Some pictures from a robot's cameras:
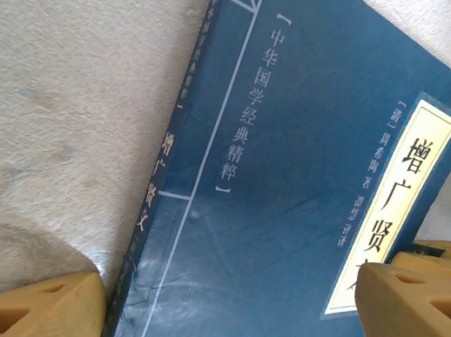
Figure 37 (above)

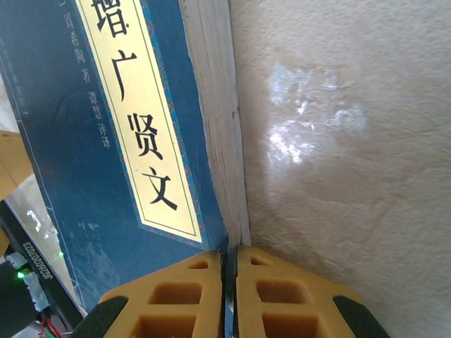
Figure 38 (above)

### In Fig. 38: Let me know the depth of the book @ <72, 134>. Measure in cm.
12.2 cm

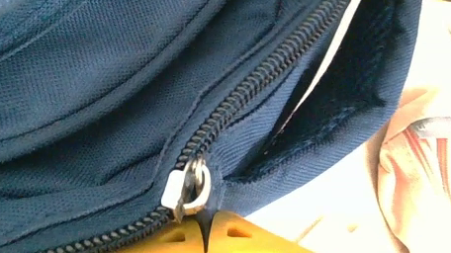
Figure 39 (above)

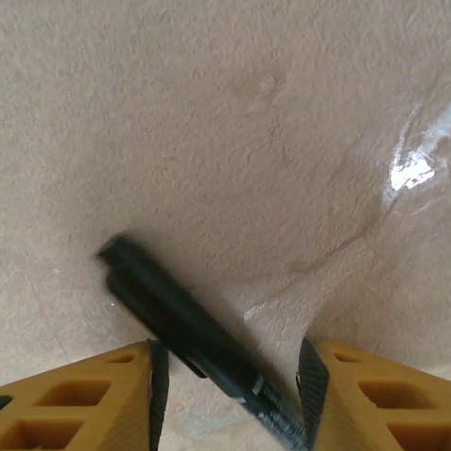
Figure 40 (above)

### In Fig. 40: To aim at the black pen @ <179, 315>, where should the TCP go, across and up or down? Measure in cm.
left 1.3 cm and up 1.6 cm

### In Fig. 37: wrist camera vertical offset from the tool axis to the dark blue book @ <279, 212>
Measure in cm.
up 1.2 cm

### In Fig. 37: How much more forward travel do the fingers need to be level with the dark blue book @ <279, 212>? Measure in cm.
1.6 cm

